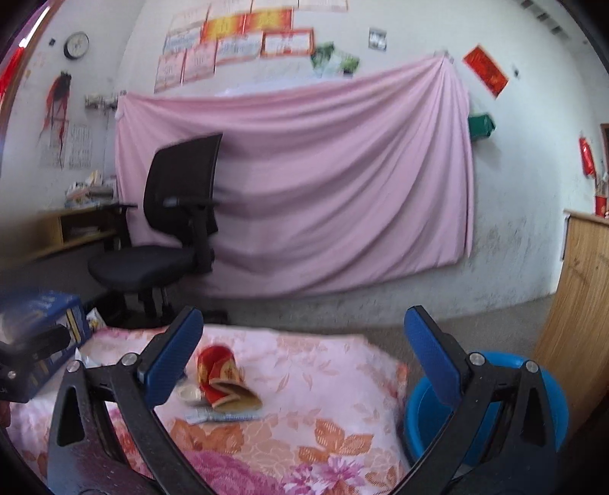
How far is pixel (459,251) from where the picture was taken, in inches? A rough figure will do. 38 inches or so.
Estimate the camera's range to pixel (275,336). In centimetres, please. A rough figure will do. I'd estimate 34 centimetres.
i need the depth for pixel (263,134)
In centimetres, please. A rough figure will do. Roughly 93 centimetres.
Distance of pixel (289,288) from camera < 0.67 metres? No
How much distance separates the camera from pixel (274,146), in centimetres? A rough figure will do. I'd say 96 centimetres.
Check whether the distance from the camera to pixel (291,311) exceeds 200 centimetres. No
